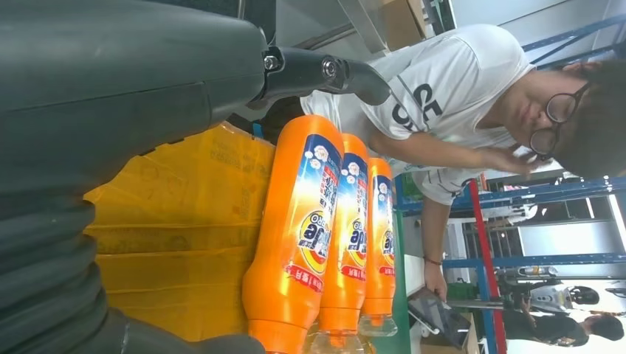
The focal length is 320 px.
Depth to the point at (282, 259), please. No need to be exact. Its depth is about 31 centimeters.
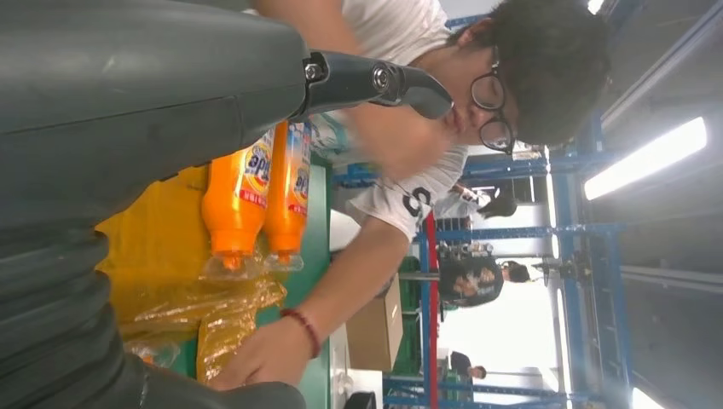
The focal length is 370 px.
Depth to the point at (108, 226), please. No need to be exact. Its depth is about 34 centimeters.
